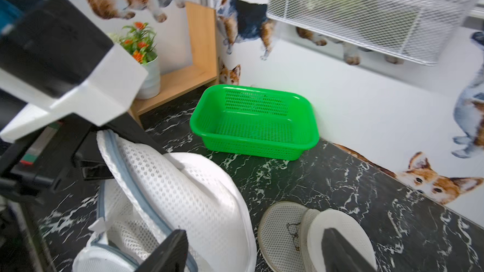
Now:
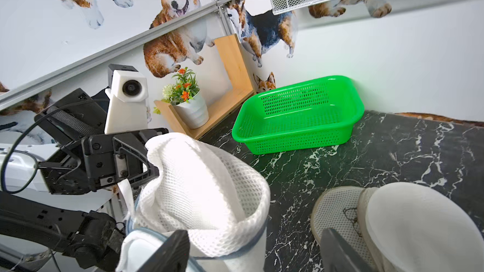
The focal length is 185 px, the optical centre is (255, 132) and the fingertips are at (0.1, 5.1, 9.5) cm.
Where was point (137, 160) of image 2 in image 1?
[95, 171]
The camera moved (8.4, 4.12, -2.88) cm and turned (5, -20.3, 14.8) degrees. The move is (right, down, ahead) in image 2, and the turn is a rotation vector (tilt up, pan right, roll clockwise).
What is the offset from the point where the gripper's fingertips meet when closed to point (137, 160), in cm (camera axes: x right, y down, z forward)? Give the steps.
Match in image 1: (95, 171)
Lens distortion: small
Corrected for the turn = (95, 171) rotated by (-5, 20.3, -14.8) degrees = (196, 205)
Disparity in x = 196 - 137 = 59 px
Pixels from centre = 196 - 255 = -59 px
Depth = (focal length × move right - pixels from centre × move ahead) / disparity = (185 × 8.4 - (-59) × (-2.88)) / 59 = (1554 - 169.92) / 59 = 1384.08 / 59 = 23.5 cm
Right of the camera ≈ -15.0 cm
Down from the camera ≈ 3.3 cm
From the fingertips = (right, down, depth) - fingertips = (-15.0, 3.3, 23.5) - (0.1, 5.1, 9.5) = (-15.1, -1.8, 14.0) cm
Between the fingers? no
